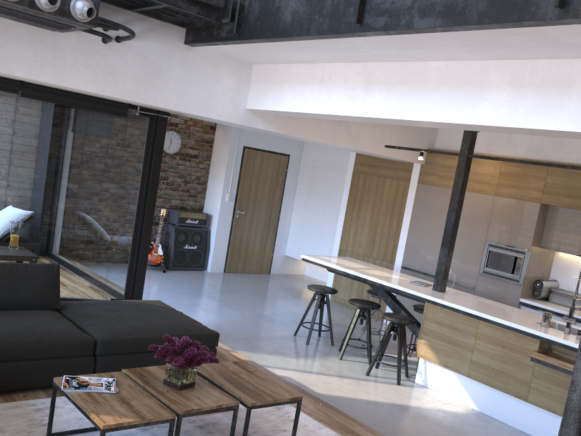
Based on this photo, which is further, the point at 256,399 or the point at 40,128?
the point at 40,128

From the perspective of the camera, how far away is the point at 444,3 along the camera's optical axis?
3757 mm

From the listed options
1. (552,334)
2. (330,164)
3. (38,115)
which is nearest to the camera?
(552,334)

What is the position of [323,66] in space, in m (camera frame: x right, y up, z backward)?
(0.29, 1.35, -5.71)

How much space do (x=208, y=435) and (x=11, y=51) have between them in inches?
132

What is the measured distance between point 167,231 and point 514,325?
6120 millimetres

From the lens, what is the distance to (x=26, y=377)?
4.02m

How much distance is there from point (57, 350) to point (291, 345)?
3.22m

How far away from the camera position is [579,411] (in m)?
0.58

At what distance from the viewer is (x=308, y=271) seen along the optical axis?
1171cm

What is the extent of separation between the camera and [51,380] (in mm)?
4125

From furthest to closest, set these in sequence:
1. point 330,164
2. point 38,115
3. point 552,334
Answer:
point 330,164, point 38,115, point 552,334

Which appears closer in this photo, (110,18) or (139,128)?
(110,18)

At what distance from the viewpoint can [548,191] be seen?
7.18m

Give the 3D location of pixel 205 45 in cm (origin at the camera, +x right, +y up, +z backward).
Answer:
(-77, 156, -584)

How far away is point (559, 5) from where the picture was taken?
316 cm

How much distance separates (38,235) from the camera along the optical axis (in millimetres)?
6242

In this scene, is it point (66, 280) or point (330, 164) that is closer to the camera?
point (66, 280)

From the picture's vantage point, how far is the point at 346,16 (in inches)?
172

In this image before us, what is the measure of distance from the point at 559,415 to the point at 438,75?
2916 mm

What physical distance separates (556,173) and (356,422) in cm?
403

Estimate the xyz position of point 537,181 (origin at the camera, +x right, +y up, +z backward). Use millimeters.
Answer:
(2842, 415, -7291)

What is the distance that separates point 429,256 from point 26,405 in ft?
18.7
